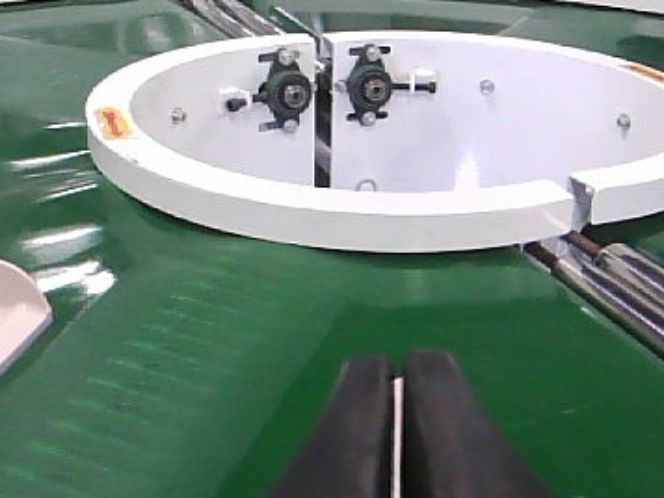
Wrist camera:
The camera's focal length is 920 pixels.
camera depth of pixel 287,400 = 0.521 metres
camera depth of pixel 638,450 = 0.483 metres
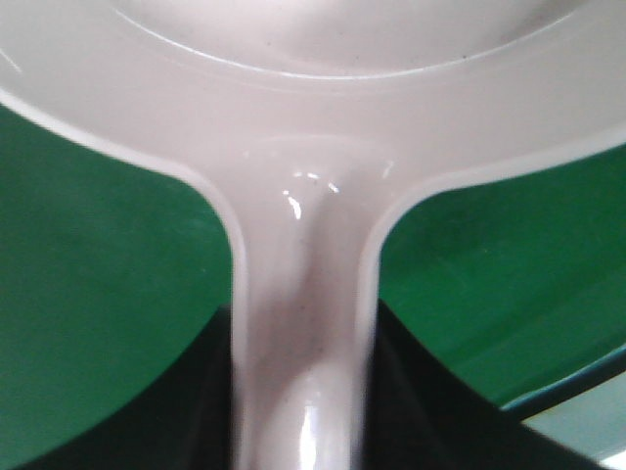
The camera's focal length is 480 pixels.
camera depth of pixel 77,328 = 0.271 metres
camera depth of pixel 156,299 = 0.246 metres
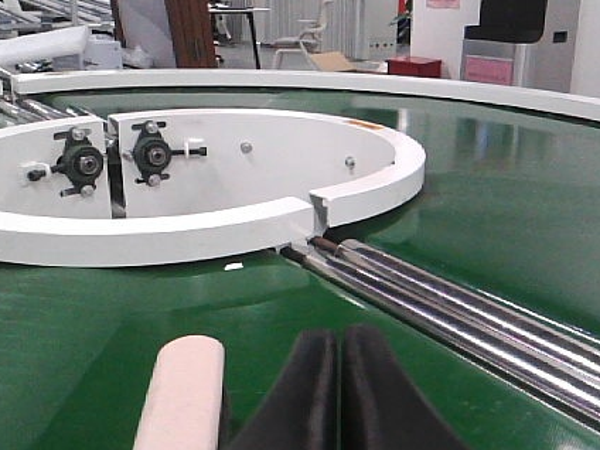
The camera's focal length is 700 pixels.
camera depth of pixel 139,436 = 0.329 metres
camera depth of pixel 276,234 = 0.670 metres
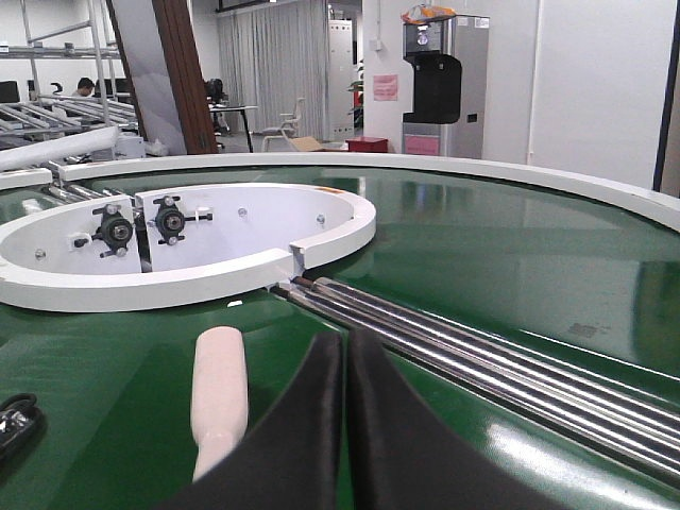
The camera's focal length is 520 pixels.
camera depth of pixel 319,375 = 0.098 metres
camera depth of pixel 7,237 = 0.808 metres
